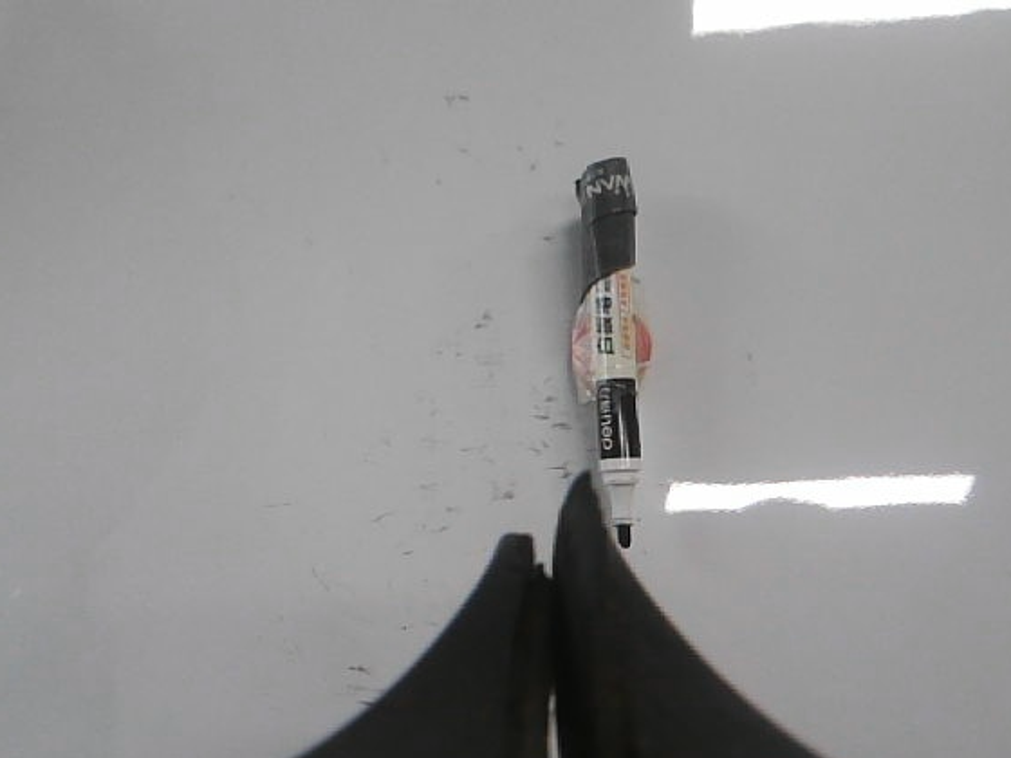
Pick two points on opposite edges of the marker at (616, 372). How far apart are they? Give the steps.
True size ~ 13.8 cm
Edge pixels: (599, 162), (631, 538)
Size in the image = sqrt((631 - 599)**2 + (538 - 162)**2) = 377 px
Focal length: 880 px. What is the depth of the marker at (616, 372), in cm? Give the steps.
Depth = focal length * true size / size in the image = 880 * 13.8 / 377 = 32.2 cm
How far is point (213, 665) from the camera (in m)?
0.326
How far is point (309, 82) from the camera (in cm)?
36.4
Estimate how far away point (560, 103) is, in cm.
35.7
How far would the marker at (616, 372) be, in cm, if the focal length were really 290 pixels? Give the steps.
Depth = focal length * true size / size in the image = 290 * 13.8 / 377 = 10.6 cm
